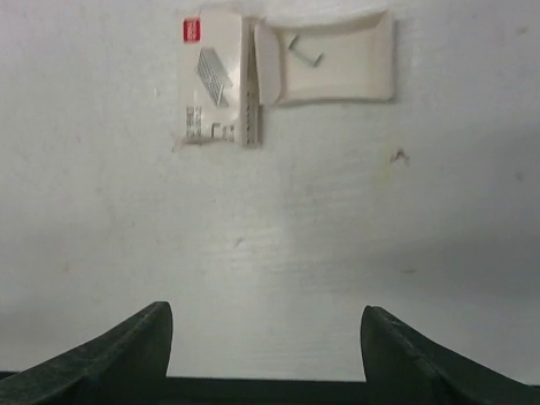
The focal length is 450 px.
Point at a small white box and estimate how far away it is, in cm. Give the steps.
Position in the image: (318, 61)
Endpoints: (258, 65), (393, 55)
Apparent size = √((393 − 258)² + (65 − 55)²) = 135 px
Physical size ≈ 5.2 cm
Distance = focal length × physical size / apparent size = 450 × 5.2 / 135 = 17.3 cm
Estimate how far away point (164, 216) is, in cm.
22.4
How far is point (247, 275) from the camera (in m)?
0.221
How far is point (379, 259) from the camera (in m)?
0.201
